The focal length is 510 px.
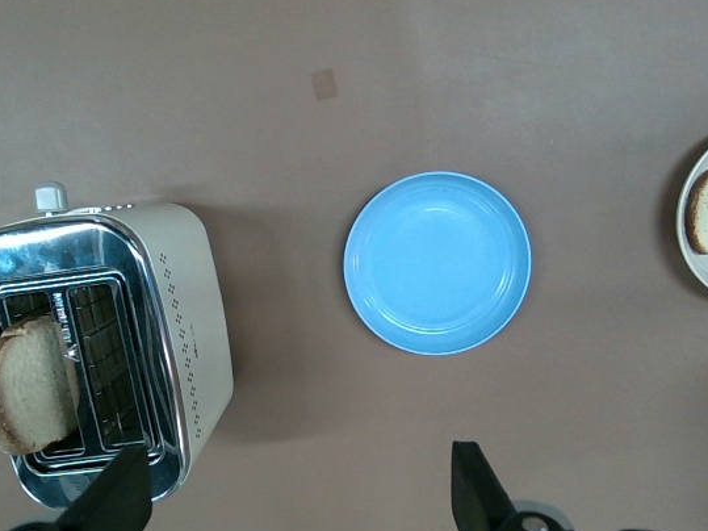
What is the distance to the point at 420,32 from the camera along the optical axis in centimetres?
52.7

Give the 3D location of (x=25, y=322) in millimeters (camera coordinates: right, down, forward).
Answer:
(-260, 45, 392)

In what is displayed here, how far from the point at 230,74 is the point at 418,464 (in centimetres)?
49.5

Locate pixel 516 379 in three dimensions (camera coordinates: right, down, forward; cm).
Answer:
(18.8, 13.1, 59.5)

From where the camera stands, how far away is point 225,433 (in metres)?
0.606

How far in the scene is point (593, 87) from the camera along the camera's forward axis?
53.9 centimetres

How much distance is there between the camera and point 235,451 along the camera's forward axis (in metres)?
0.610

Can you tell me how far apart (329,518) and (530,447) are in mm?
259

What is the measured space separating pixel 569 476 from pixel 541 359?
154mm

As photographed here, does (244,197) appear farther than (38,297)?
Yes

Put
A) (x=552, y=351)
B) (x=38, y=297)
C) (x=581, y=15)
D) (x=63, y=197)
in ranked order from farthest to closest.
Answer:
1. (x=552, y=351)
2. (x=581, y=15)
3. (x=63, y=197)
4. (x=38, y=297)

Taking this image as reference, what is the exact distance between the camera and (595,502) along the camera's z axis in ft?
2.050

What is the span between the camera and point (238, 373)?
592 millimetres

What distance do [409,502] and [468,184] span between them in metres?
0.387

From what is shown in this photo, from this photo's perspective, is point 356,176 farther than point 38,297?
Yes

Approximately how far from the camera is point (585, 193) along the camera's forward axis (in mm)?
559

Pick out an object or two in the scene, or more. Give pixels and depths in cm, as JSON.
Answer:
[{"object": "blue plate", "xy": [439, 263], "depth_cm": 56.1}]

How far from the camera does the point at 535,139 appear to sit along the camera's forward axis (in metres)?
0.548
